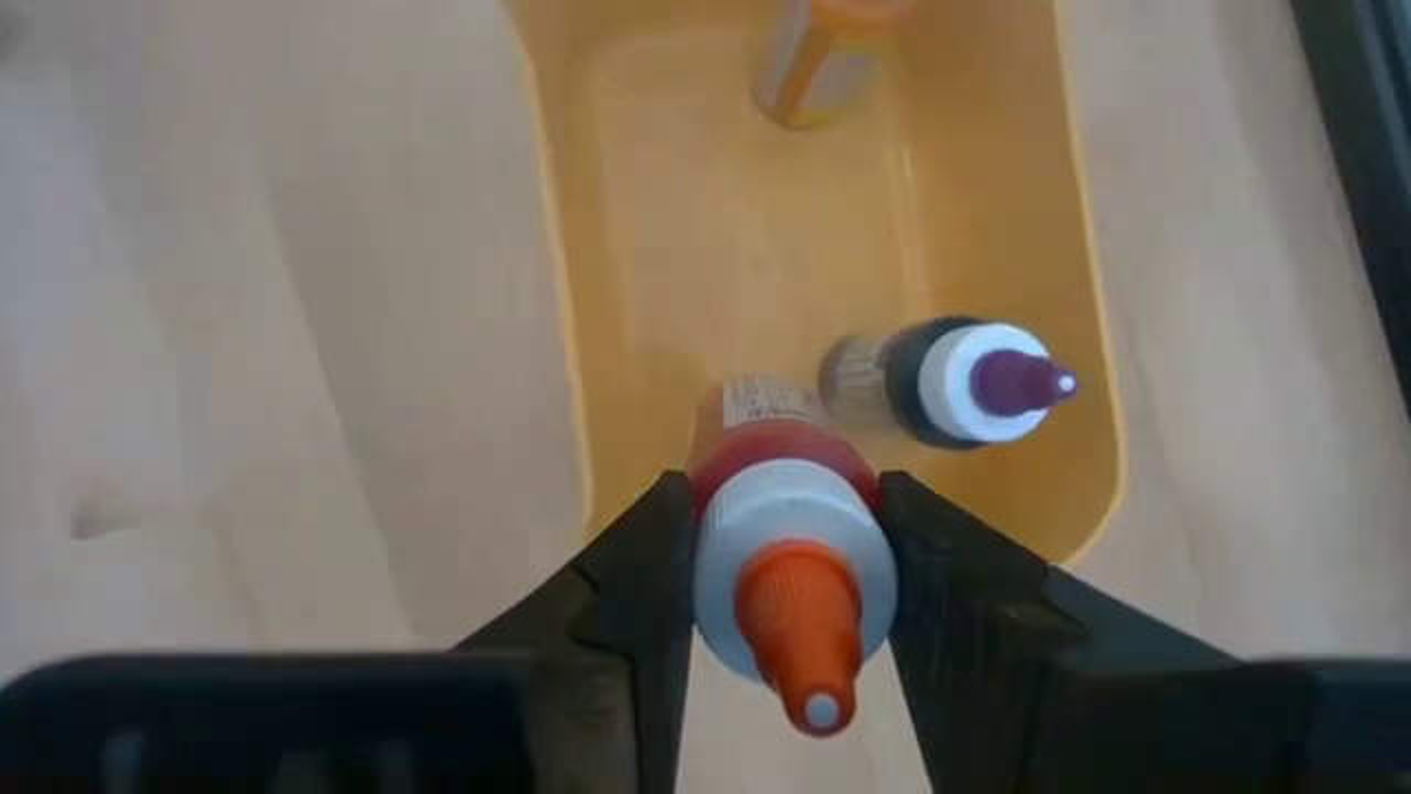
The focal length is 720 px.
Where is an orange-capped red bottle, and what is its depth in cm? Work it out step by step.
Pixel: (796, 570)
Edge pixels: (697, 560), (888, 551)
Apparent size = √((888 - 697)² + (560 - 551)²) = 191 px
True size ≈ 2.3 cm
Distance = focal length × true size / apparent size = 720 × 2.3 / 191 = 8.7 cm
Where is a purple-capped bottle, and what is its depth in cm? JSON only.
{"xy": [957, 382], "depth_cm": 16.1}
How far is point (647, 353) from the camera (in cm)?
25.0
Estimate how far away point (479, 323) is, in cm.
24.8
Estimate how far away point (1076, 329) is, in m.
0.189
